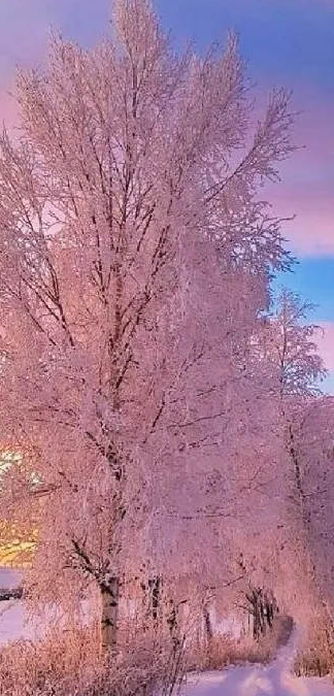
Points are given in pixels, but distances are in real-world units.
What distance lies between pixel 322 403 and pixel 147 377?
12.9 meters

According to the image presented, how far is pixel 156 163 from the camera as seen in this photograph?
10.1 meters

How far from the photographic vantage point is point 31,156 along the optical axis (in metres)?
10.1

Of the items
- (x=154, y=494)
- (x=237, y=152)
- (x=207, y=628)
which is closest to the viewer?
(x=154, y=494)

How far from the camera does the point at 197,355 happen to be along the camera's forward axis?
31.2 feet

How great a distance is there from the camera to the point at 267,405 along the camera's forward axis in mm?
9774

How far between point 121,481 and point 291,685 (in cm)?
753

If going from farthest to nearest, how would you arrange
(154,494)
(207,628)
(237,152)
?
(207,628) → (237,152) → (154,494)

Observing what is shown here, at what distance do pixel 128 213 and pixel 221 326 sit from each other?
1940 millimetres

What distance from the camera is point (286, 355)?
73.6 ft

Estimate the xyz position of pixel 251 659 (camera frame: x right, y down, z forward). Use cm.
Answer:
(202, 750, 1968)

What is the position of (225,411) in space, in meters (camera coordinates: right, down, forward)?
(0.67, 0.74, 9.38)

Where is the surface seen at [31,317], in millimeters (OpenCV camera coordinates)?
(-1605, -367, 9655)

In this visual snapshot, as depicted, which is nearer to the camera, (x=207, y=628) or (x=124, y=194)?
(x=124, y=194)

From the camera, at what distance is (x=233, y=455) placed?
387 inches

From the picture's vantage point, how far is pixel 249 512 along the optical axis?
10.1 m

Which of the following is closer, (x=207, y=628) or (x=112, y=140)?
(x=112, y=140)

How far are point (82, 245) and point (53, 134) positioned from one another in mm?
1484

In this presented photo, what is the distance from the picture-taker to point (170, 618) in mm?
11644

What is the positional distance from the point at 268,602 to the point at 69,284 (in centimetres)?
1768

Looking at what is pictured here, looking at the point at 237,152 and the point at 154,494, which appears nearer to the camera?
the point at 154,494

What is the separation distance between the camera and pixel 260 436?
32.5 ft

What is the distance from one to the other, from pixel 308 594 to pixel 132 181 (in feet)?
43.2
